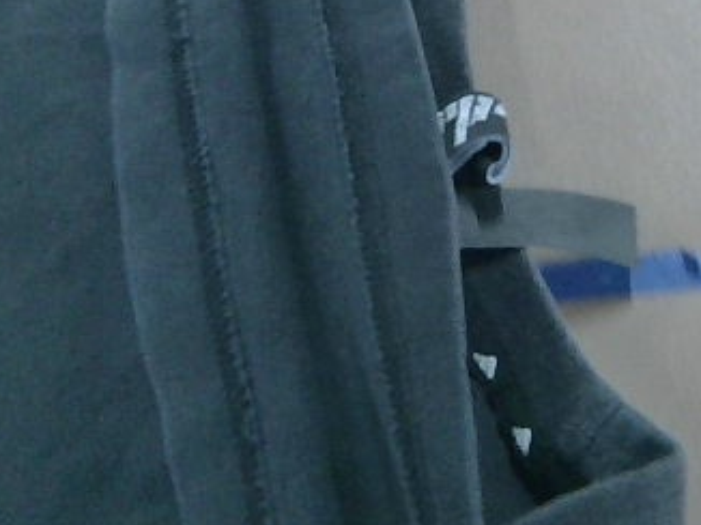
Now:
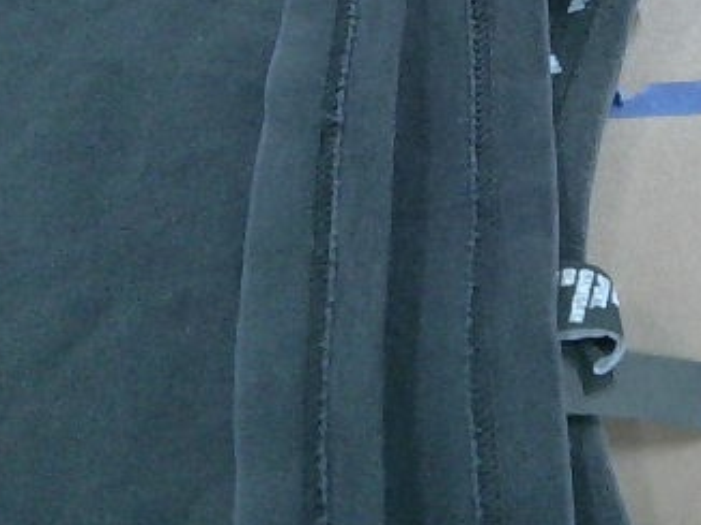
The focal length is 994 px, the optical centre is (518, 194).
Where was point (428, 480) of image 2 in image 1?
out of view
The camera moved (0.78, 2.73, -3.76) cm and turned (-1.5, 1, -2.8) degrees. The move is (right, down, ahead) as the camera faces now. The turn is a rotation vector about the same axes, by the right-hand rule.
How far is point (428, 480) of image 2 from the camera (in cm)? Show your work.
Same point in image 1: out of view, so can't triangulate
Depth ~ 22.0 cm
